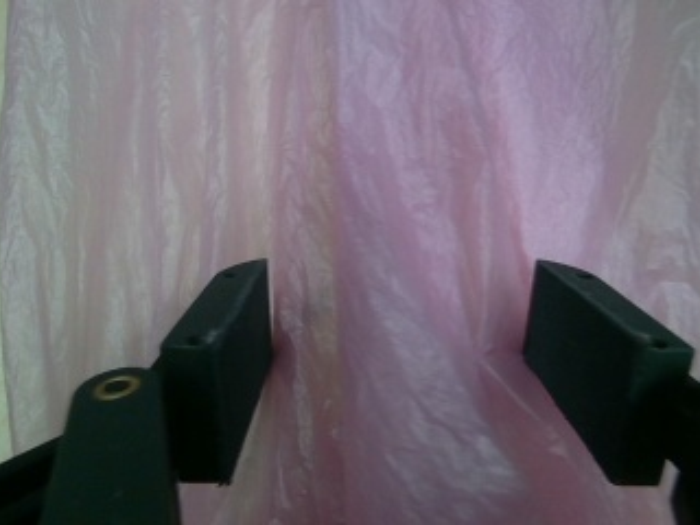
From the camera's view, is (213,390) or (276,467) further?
(276,467)

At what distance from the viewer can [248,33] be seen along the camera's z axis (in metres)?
0.129

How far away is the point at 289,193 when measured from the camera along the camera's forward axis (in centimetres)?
10.7

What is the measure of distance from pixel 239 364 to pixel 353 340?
0.026 m

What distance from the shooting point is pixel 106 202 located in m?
0.107

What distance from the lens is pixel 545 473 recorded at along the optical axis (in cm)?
8.7

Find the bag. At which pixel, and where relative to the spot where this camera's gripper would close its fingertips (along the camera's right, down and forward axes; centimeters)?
[399, 165], offset (-0.1, -3.0, -0.6)

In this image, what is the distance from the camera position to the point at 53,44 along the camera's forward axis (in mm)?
124

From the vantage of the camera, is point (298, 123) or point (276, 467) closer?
point (276, 467)

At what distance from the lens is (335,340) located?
0.316 ft

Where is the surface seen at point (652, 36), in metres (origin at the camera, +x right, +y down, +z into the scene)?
(0.080, -0.060, 0.122)

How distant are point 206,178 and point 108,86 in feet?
0.126

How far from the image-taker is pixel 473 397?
0.301 ft

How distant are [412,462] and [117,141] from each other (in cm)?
9.7

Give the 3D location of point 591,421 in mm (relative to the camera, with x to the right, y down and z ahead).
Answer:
(40, 26, 76)

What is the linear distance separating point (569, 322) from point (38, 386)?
0.104 metres

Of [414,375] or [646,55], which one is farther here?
[646,55]

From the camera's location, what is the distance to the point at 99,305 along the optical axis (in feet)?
0.327
